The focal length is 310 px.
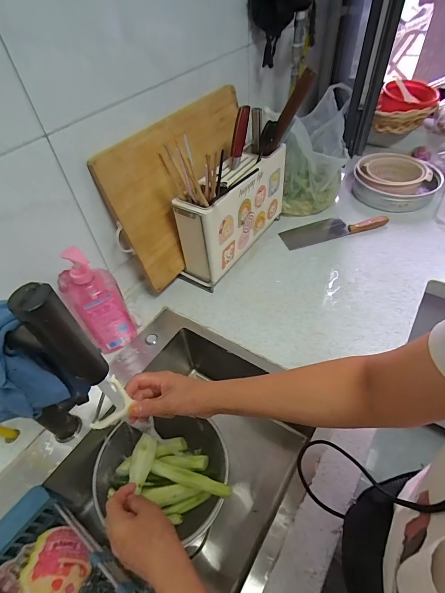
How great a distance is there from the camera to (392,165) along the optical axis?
1.059 m

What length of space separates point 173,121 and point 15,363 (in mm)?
547

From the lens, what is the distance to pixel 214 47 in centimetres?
96.8

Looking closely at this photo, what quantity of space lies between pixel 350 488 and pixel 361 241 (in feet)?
2.076

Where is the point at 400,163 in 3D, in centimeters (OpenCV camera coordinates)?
(59.1, -44.3, 104.5)

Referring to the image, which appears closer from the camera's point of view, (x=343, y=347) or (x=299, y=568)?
(x=299, y=568)

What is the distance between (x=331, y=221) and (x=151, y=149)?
1.875 ft

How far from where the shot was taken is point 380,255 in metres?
0.845

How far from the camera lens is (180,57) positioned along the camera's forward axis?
1.132 metres

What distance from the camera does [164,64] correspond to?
4.001 ft

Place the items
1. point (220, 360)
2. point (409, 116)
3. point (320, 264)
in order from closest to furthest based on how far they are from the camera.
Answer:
point (220, 360) → point (320, 264) → point (409, 116)

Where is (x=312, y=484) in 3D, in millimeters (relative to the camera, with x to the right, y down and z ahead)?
(144, 302, 505)

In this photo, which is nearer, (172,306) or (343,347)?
(343,347)

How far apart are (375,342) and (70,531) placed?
0.667 m

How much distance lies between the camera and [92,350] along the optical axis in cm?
32.1

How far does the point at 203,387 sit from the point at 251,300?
369mm

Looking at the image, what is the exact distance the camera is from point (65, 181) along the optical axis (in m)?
0.539

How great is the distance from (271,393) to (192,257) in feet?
1.384

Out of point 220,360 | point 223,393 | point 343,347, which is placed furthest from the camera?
point 220,360

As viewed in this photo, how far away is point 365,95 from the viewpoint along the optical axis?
2.616ft

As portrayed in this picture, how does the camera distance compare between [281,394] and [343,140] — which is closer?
[281,394]

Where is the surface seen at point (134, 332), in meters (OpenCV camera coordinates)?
(-0.202, 0.082, 0.726)

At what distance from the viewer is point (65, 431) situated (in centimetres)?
55.7
